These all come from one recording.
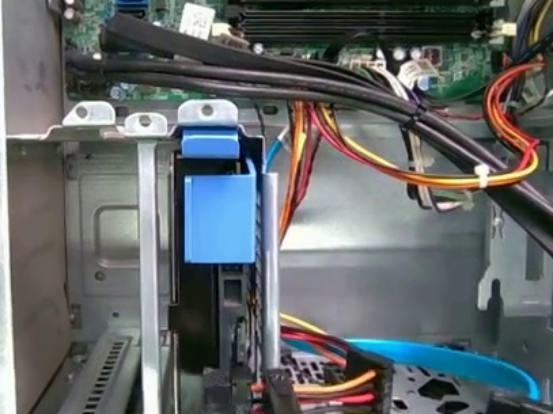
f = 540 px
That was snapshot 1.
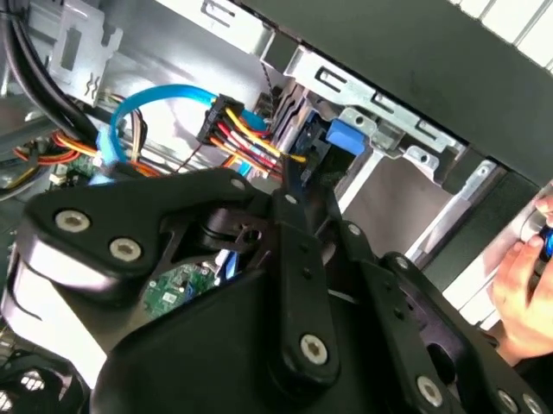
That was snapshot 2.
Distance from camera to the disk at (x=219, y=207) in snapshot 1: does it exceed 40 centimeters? no
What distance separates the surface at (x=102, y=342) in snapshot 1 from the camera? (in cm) 29.1
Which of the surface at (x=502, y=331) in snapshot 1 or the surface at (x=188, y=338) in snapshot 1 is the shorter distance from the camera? surface at (x=188, y=338) in snapshot 1
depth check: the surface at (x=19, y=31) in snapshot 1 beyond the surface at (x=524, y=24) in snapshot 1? no
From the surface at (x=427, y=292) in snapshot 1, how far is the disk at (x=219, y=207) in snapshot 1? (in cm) 21.7
